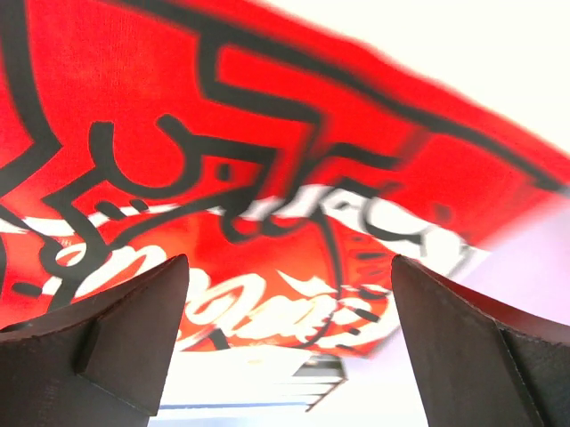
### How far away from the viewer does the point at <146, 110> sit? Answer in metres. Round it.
0.12 m or so.

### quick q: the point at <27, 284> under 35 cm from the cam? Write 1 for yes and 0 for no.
1

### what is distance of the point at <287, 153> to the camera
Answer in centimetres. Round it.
Roughly 14 cm.

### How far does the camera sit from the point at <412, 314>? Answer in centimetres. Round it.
12 cm or so.

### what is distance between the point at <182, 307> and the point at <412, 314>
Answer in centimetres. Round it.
About 9 cm.

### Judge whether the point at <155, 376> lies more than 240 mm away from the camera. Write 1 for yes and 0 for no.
0

